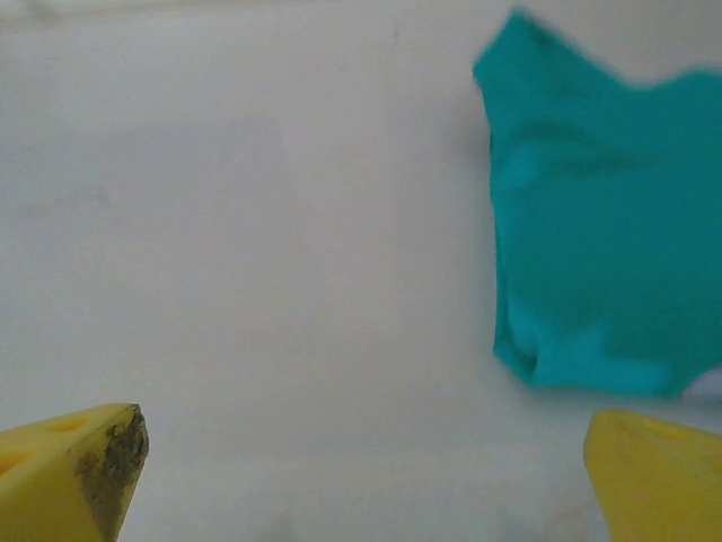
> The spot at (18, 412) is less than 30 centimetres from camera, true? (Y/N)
Y
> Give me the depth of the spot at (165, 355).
17.8 centimetres
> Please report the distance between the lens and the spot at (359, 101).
26.8 centimetres
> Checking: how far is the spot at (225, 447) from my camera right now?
15.5 centimetres
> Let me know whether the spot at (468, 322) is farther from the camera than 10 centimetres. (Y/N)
Y
